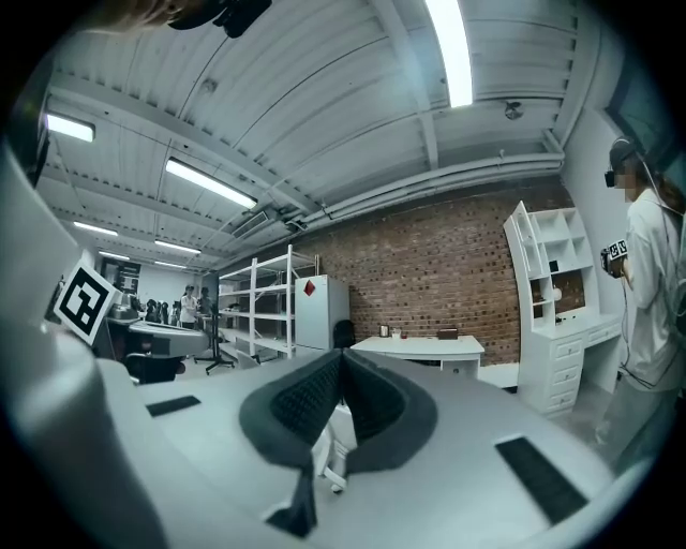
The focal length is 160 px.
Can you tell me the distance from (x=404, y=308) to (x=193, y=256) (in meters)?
5.888

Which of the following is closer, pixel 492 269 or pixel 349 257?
pixel 492 269

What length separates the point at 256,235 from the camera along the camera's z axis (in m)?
2.904

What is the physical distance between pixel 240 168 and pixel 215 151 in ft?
1.119

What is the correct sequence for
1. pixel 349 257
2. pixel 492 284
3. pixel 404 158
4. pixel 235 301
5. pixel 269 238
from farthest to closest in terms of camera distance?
pixel 235 301, pixel 269 238, pixel 349 257, pixel 404 158, pixel 492 284

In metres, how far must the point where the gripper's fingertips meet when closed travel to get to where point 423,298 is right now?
1.904

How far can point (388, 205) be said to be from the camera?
6.997ft

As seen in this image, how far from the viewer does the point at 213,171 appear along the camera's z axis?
154.0 centimetres

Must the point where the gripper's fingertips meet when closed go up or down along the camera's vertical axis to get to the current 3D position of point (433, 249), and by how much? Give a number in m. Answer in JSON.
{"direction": "up", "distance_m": 0.328}

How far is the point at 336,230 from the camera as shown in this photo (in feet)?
8.375

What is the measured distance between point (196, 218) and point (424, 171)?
396.3 centimetres

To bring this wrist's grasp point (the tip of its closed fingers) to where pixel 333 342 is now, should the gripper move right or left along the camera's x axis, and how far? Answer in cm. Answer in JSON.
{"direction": "left", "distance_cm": 8.5}

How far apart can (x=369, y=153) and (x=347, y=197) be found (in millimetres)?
863

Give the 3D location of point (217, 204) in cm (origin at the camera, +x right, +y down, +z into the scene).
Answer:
(-213.8, -116.9, 222.9)

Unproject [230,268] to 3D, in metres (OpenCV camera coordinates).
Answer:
(-3.339, -0.118, 4.289)

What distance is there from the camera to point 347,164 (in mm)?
1797

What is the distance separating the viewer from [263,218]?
2.391m

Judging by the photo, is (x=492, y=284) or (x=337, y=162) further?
(x=337, y=162)

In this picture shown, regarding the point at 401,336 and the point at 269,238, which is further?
the point at 269,238

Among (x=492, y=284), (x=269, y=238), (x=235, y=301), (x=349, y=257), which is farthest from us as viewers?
(x=235, y=301)

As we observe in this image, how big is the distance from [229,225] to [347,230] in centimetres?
256.9

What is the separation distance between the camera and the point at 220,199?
7.046 feet

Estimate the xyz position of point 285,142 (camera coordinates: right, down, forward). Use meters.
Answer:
(-0.603, -1.394, 1.392)

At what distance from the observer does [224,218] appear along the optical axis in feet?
8.801

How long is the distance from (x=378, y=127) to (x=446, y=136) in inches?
31.77

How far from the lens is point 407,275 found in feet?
6.149

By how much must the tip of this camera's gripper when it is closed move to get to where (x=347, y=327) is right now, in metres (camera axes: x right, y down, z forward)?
(0.077, 0.627, 1.822)
